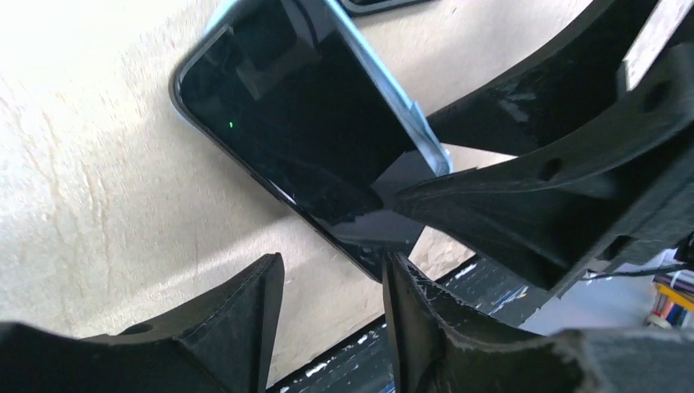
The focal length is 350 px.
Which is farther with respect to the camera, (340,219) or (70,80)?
(340,219)

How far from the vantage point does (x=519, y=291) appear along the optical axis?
0.333 m

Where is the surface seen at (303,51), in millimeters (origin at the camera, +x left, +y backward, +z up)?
(18, -127, 54)

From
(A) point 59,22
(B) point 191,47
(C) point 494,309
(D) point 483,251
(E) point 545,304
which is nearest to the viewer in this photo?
(A) point 59,22

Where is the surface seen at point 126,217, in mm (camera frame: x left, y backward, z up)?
(86, -133, -7)

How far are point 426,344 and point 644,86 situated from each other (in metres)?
0.085

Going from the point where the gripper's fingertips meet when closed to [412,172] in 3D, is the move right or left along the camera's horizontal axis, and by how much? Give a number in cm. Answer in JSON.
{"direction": "right", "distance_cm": 3.7}

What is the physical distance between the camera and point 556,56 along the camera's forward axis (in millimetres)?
144

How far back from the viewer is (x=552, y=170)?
0.370ft

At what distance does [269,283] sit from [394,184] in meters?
0.078

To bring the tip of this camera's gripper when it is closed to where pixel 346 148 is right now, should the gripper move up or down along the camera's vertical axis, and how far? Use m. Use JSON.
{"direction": "up", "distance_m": 0.047}

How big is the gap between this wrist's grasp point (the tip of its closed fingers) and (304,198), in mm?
29

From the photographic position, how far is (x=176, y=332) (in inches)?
2.68

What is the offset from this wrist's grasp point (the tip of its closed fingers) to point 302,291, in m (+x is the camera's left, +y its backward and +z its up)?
(0.020, -0.045, -0.025)

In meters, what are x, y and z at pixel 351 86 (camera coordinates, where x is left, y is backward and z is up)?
(0.000, -0.138, 0.045)

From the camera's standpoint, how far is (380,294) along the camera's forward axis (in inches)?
9.14

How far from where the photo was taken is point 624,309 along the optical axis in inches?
22.71

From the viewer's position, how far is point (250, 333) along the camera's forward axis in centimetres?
9.7

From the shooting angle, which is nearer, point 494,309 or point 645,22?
point 645,22

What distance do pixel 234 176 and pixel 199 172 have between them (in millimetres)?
15

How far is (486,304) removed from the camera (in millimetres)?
310

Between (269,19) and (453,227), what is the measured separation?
11.4 centimetres

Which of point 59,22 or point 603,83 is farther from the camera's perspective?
point 603,83

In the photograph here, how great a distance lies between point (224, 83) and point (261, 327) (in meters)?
0.083

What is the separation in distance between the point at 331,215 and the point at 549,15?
216mm

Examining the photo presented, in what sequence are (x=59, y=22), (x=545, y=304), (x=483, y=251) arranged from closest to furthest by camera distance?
1. (x=59, y=22)
2. (x=483, y=251)
3. (x=545, y=304)

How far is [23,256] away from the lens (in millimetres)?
119
